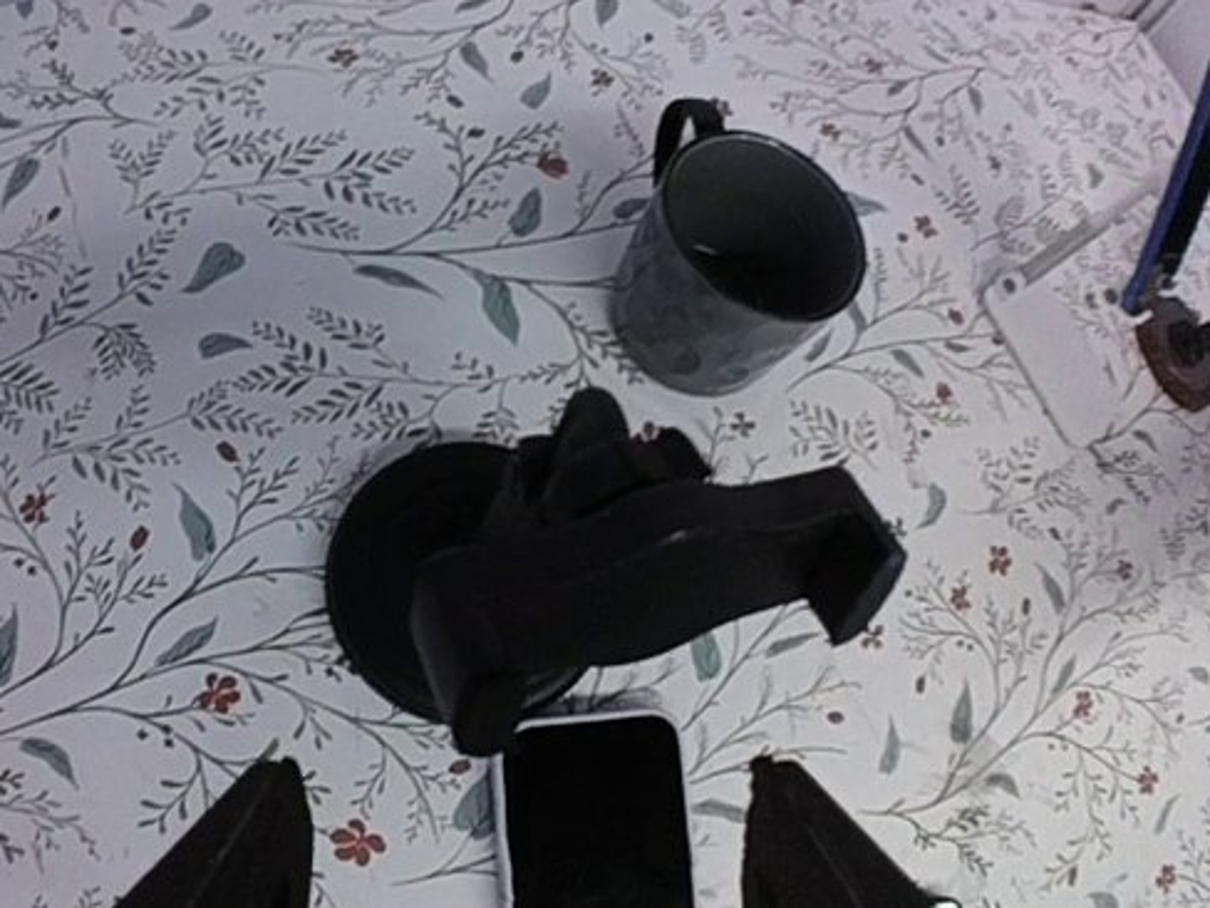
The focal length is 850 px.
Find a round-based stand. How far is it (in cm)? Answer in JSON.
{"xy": [422, 504], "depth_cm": 32.2}
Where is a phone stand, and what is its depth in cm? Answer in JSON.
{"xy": [494, 571], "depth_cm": 11.5}
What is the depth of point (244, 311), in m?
0.354
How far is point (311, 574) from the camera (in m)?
0.315
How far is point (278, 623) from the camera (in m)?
0.304
